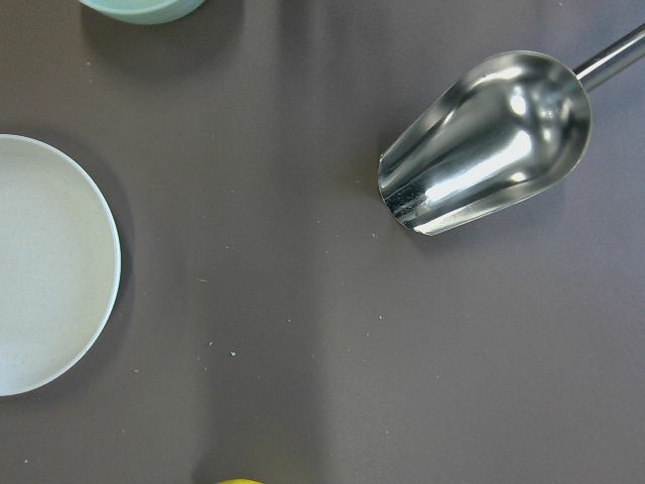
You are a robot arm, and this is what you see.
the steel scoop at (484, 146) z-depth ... 32.9 centimeters
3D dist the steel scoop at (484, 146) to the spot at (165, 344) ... 28.4 centimeters
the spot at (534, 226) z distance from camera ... 34.8 centimeters
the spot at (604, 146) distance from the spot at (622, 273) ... 9.5 centimeters
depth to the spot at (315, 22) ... 36.6 centimeters
